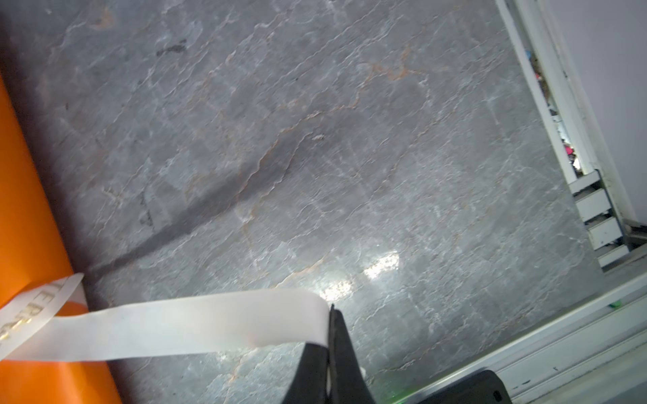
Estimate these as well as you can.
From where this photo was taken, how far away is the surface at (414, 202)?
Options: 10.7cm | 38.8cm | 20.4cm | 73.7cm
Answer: 20.4cm
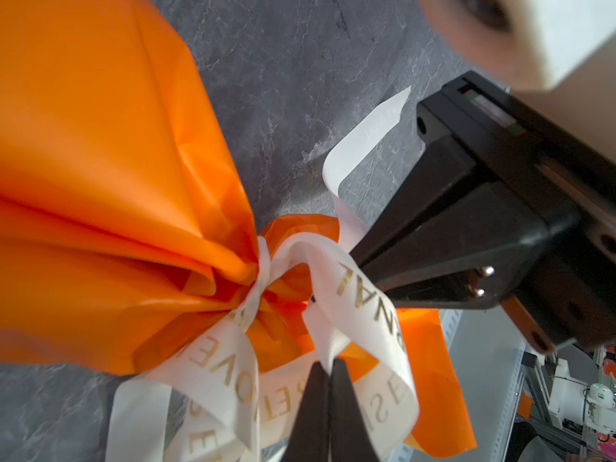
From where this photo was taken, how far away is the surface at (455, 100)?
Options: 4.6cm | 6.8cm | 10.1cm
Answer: 10.1cm
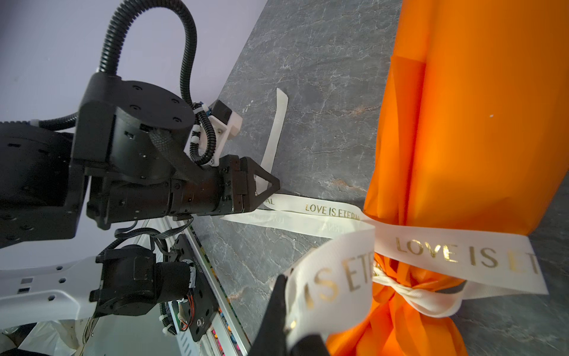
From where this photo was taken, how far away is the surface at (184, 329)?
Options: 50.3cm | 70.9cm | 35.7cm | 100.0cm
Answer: 35.7cm
